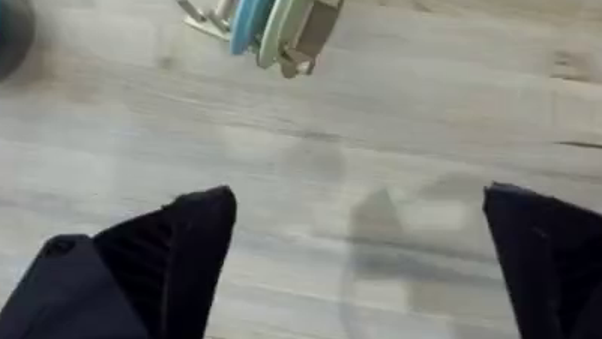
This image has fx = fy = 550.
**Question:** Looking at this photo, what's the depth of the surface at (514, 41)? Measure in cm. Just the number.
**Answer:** 49.5

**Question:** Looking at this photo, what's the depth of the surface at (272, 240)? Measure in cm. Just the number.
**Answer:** 52.2

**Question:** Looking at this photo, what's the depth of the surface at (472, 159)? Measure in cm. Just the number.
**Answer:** 49.6

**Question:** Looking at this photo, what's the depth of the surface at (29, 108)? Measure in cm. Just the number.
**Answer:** 56.6

